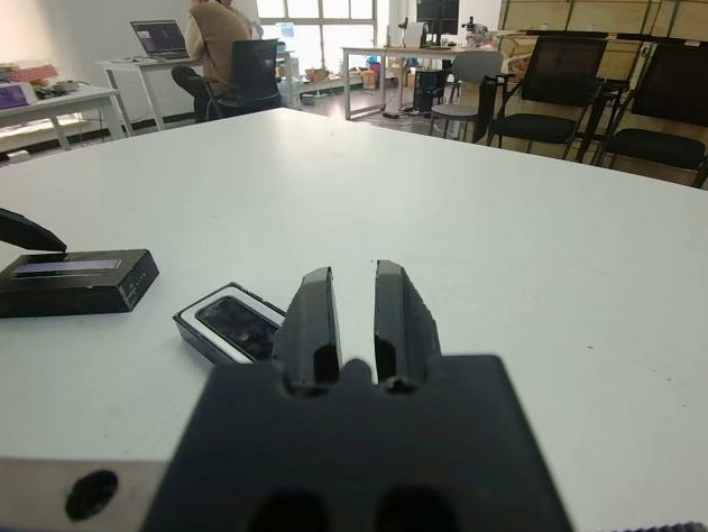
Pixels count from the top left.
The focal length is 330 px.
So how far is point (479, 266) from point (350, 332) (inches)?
5.6 in
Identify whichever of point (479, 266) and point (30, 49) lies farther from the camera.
point (30, 49)
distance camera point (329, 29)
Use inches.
166.6 in
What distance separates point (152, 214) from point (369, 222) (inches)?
10.0 in
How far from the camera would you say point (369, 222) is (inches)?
14.9 in
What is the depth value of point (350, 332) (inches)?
9.1 in
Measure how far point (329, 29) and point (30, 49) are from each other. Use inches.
117.9 in
